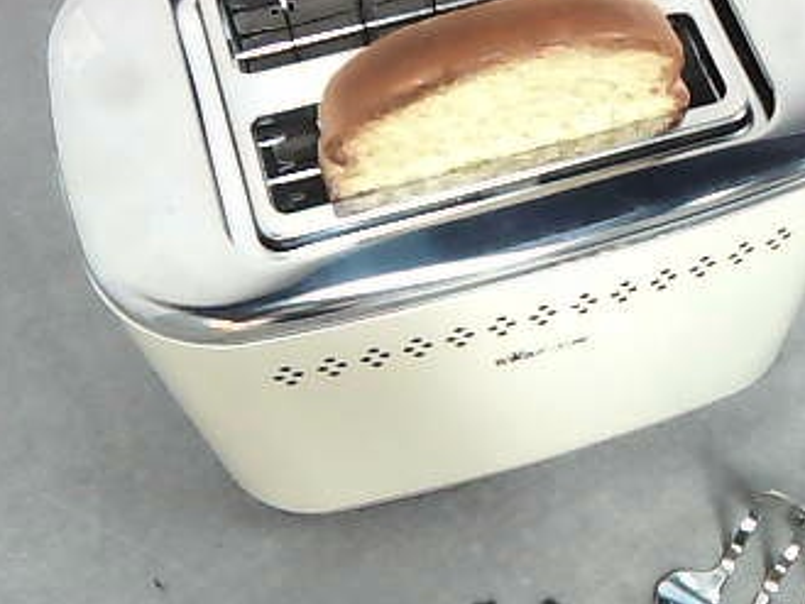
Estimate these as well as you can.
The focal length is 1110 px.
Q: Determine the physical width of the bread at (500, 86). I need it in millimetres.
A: Close to 44 millimetres.
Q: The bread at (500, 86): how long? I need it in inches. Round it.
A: 4 inches or so.
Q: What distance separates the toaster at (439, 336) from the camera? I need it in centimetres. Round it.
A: It's roughly 33 centimetres from the lens.
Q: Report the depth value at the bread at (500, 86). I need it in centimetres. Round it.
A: It's 29 centimetres away.
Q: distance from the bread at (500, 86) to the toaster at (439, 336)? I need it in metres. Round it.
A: That's roughly 0.07 metres.
